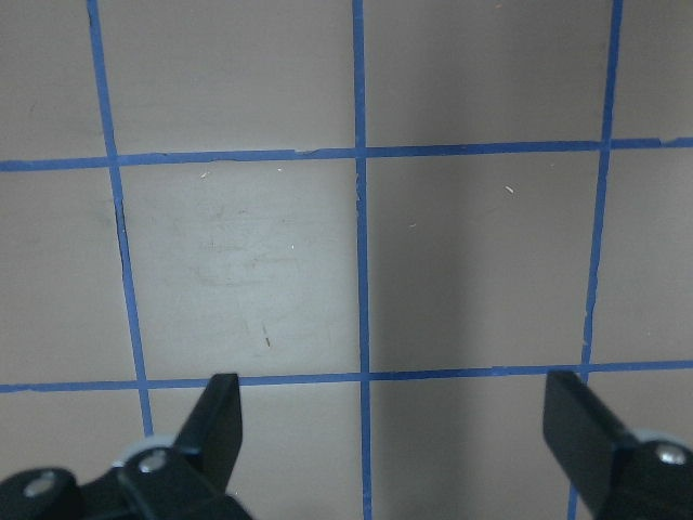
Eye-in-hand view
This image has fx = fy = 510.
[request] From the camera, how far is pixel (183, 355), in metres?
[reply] 0.542 metres, roughly.
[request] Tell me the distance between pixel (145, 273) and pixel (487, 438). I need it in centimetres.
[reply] 41.4 centimetres or so.
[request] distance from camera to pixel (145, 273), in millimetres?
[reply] 520 millimetres or so.
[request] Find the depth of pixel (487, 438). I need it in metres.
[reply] I'd say 0.573 metres.
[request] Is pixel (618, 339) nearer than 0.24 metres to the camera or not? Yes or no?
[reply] No
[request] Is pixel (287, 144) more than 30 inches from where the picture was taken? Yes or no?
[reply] No
